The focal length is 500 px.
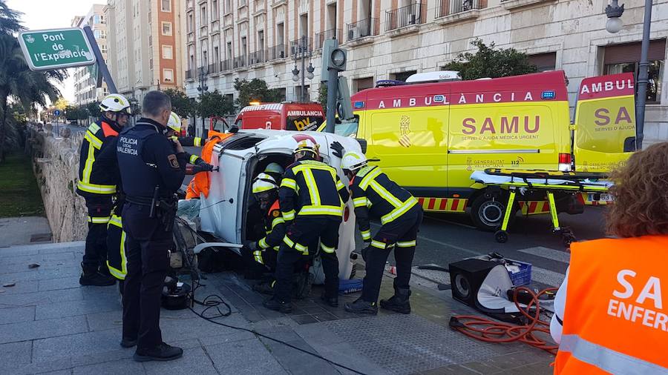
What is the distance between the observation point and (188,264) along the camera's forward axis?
5.32 meters

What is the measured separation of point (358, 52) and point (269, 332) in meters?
23.6

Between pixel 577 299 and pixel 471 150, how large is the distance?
7.84m

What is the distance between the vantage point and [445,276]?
21.2ft

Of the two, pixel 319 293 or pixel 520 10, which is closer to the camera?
pixel 319 293

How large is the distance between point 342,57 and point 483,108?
10.9 feet

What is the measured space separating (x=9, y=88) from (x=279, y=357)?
30.6 metres

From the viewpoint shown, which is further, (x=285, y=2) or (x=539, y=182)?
(x=285, y=2)

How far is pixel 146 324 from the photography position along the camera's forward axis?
11.8 feet

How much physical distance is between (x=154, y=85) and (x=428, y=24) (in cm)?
5599

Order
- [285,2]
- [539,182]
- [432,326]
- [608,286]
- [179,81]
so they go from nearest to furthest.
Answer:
[608,286]
[432,326]
[539,182]
[285,2]
[179,81]

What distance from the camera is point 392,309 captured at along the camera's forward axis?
500 centimetres

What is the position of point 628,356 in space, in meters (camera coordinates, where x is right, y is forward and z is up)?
(0.88, 1.49, -0.51)

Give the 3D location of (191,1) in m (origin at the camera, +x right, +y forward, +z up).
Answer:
(-15.08, 52.69, 19.72)

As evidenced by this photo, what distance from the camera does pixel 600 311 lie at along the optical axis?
1.54 m

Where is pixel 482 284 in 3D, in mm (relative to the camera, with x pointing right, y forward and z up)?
(1524, 5086, -992)

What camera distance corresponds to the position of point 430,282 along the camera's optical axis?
20.2ft

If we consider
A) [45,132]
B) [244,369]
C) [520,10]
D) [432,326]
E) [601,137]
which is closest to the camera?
[244,369]

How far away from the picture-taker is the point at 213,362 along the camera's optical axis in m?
3.64

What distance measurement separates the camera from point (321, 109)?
63.7ft

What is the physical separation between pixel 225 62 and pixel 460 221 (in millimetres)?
38210

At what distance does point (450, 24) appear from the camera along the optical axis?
20141mm

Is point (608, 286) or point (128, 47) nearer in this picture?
point (608, 286)
